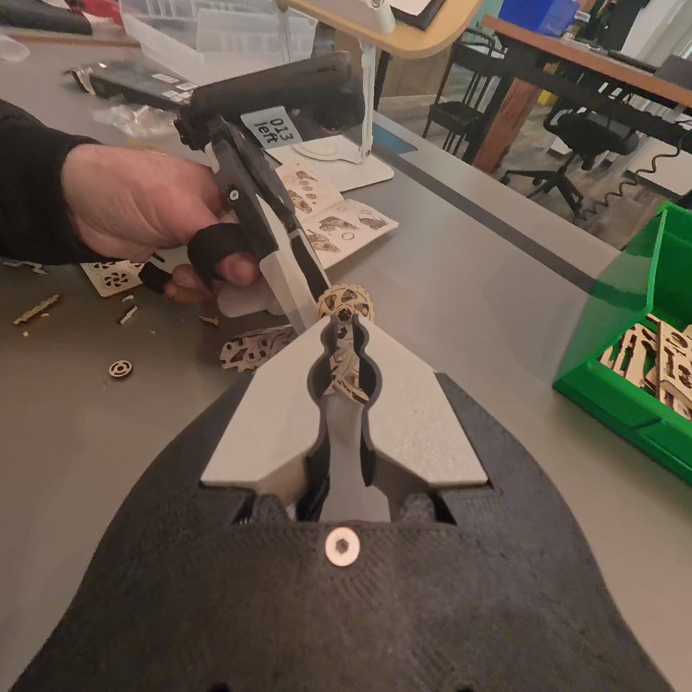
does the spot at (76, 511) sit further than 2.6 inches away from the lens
yes
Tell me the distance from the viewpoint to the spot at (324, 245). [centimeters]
30.2 centimeters
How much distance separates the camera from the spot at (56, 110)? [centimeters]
38.1 centimeters
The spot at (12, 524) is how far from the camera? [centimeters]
14.6 centimeters
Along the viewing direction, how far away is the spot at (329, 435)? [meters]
0.205 meters
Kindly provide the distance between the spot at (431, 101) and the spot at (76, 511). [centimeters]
455.9 centimeters
